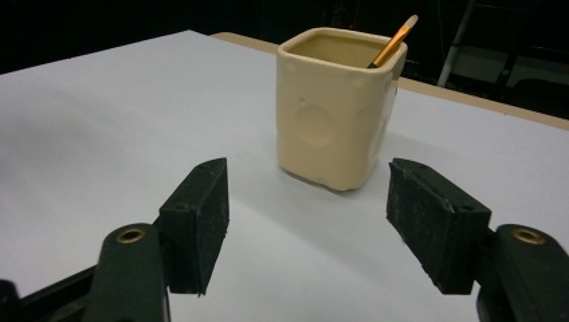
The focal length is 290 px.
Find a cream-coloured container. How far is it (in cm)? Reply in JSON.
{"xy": [334, 94], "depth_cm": 19.3}
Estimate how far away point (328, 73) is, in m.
0.187
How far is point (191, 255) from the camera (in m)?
0.070
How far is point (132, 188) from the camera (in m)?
0.249
